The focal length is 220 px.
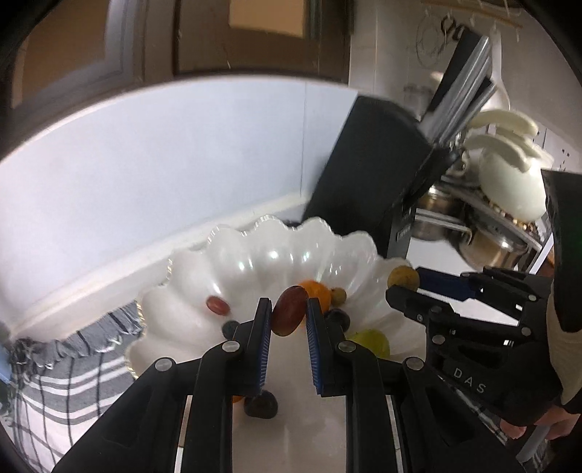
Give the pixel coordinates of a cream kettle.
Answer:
(509,182)

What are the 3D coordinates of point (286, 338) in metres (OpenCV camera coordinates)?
(-0.002, 0.094, 0.219)

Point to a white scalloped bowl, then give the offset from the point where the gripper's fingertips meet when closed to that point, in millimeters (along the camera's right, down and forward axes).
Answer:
(255,251), offset (-40, -29, 140)

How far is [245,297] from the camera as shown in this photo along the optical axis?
254 millimetres

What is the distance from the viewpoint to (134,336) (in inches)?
8.05

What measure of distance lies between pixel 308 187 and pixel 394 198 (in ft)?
0.63

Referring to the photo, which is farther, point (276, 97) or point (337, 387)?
point (276, 97)

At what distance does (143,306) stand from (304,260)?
0.624 feet

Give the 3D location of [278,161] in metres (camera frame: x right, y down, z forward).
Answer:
(-0.014, -0.128, 0.316)

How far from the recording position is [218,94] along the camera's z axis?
0.20 metres

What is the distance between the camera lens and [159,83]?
0.635 feet

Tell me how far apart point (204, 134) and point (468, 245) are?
1.509 ft

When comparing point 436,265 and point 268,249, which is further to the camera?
point 436,265

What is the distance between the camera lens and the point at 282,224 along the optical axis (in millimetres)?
279

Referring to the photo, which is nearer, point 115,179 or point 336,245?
point 115,179

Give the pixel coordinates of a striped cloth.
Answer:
[55,371]

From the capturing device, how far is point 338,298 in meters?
0.24

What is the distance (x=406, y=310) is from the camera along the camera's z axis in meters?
0.13

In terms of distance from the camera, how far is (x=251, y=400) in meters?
0.15

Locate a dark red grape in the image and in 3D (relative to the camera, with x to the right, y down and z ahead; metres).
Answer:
(289,315), at (0.001, 0.036, 0.113)

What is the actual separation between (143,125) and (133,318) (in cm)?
22.4
